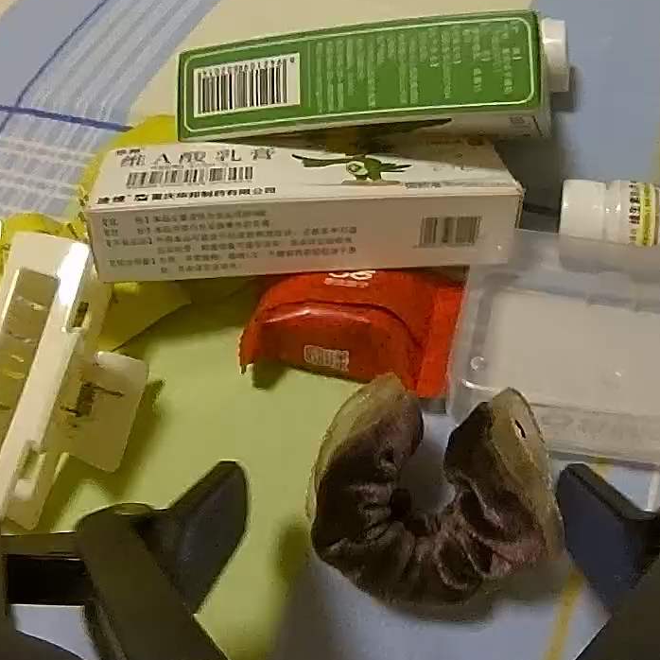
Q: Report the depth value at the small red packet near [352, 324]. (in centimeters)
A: 20.1cm
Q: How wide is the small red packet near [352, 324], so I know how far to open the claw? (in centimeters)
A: 3.1cm
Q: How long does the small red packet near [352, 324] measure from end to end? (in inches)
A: 2.3in
